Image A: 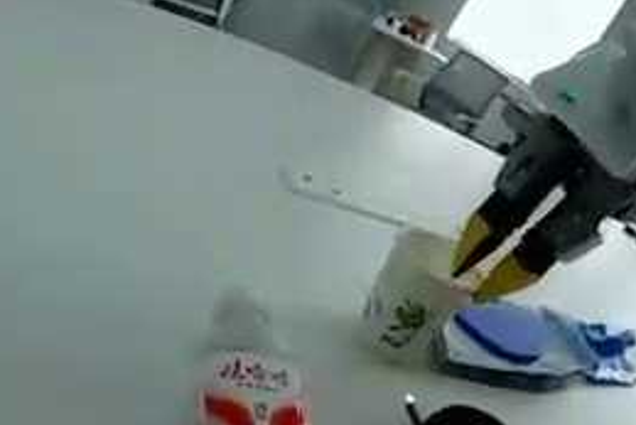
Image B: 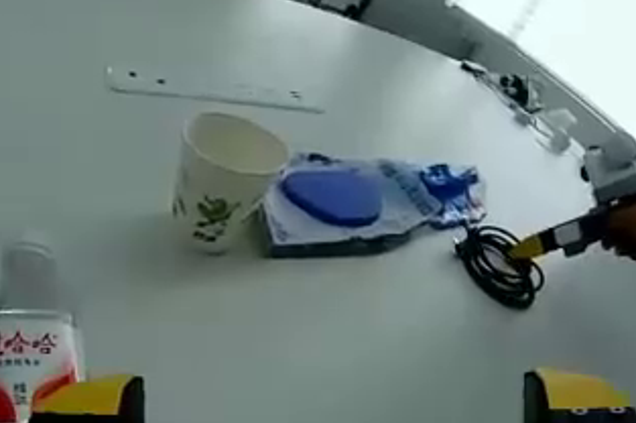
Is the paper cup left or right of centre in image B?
Left.
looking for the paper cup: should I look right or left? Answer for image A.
Right.
